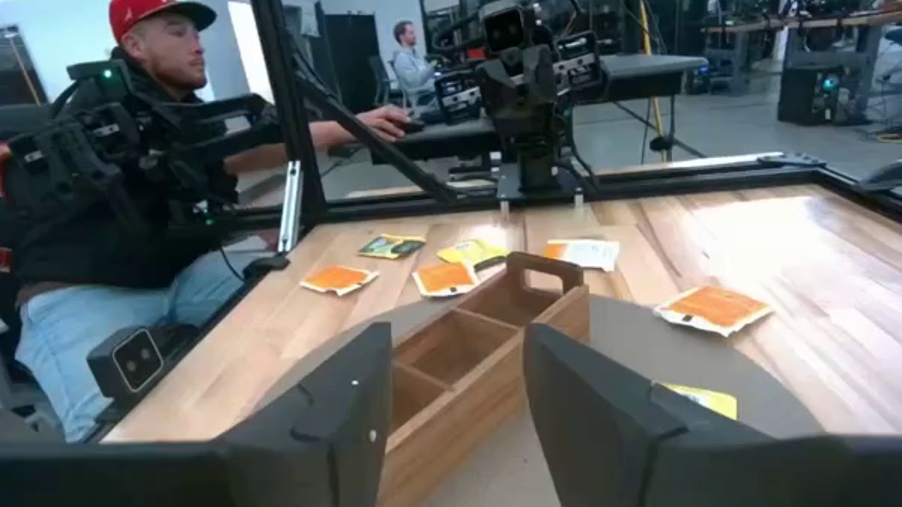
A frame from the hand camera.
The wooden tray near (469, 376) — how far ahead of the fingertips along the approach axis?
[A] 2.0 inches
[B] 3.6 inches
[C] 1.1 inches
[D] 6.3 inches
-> D
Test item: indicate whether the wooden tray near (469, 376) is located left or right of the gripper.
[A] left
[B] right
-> B
